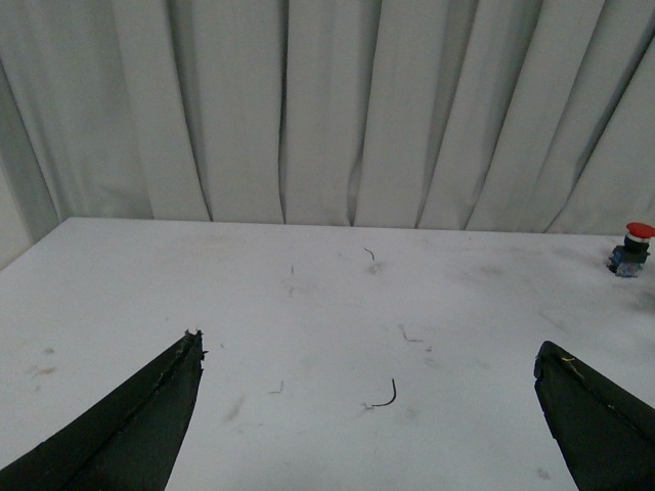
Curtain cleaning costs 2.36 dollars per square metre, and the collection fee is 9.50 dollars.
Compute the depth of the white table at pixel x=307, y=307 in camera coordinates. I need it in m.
0.512m, roughly.

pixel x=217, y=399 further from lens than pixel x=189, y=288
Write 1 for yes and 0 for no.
0

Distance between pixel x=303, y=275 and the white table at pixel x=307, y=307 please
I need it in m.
My estimate is 0.069m.

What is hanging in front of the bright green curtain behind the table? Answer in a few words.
Nothing, and the curtain is pale grey.

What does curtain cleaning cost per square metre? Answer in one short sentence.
Curtain cleaning costs 2.36 dollars per square metre.

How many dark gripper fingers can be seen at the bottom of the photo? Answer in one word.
Two

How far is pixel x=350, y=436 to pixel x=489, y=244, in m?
Roughly 0.428m.

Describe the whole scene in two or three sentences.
A mostly bare white table with scuffs and a few small dark marks or scraps stands in front of a pale grey curtain. A small dark device with a round red top sits near the right edge of the table. Two dark gripper fingers reach in from the lower corners.

